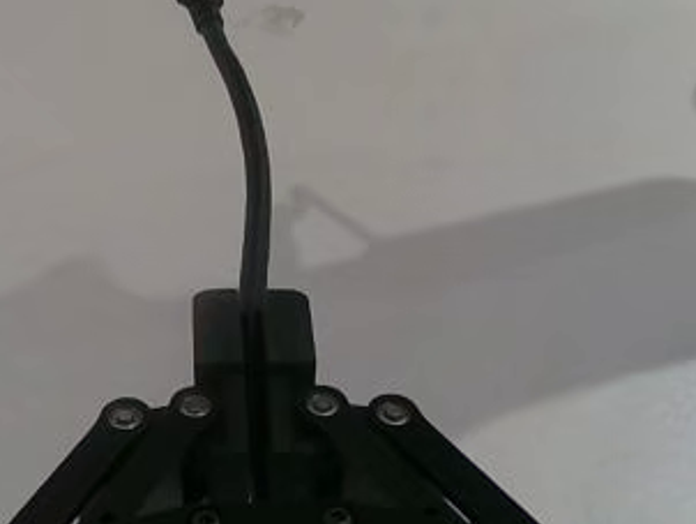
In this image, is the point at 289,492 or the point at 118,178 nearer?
the point at 289,492

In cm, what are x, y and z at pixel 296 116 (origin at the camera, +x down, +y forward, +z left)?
(-5.6, 34.8, 2.0)

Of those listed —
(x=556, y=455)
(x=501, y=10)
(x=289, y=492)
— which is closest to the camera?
(x=289, y=492)

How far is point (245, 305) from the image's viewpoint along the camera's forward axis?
0.17 metres

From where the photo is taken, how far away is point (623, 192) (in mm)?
310

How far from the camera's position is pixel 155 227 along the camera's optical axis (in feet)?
1.06

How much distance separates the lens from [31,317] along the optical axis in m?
0.31

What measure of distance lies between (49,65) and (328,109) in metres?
0.13

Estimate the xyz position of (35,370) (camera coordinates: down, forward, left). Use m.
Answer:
(0.036, 0.293, 0.104)

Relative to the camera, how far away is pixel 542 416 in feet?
0.88

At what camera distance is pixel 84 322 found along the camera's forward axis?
303 millimetres

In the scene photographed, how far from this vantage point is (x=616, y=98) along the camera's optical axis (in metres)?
0.34

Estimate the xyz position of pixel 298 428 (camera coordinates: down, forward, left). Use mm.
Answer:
(28, 154, 9)

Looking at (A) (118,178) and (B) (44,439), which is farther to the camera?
(A) (118,178)

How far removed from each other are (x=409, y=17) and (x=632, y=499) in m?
0.21

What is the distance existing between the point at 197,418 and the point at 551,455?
0.14m

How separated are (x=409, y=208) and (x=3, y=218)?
0.504ft

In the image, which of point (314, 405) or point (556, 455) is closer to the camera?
point (314, 405)

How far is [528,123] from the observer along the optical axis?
0.33 m

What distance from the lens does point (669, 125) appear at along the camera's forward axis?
326 millimetres

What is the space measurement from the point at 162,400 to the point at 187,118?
124 millimetres

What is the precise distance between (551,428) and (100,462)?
15.8 cm

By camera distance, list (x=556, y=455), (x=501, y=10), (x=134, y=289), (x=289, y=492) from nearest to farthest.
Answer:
1. (x=289, y=492)
2. (x=556, y=455)
3. (x=134, y=289)
4. (x=501, y=10)
